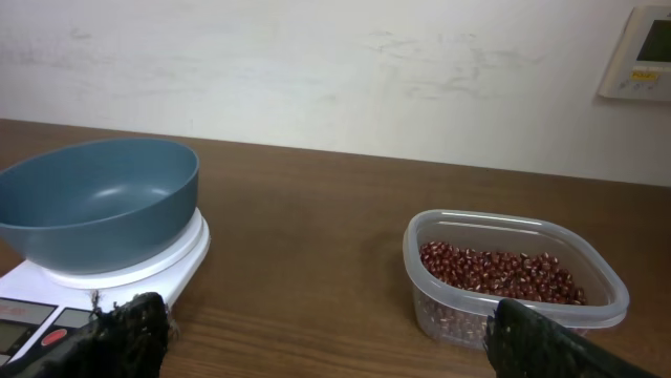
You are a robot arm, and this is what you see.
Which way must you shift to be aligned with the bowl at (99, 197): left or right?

Left.

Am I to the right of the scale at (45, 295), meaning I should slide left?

Yes.

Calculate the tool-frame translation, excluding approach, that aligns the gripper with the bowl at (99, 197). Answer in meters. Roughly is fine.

Left 0.25 meters / down 0.09 meters.

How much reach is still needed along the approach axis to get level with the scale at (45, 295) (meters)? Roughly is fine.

0.15 meters.

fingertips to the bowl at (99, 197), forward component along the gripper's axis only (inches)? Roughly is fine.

10 inches.

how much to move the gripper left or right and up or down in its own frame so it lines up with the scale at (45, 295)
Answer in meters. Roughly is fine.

Left 0.24 meters / down 0.13 meters.

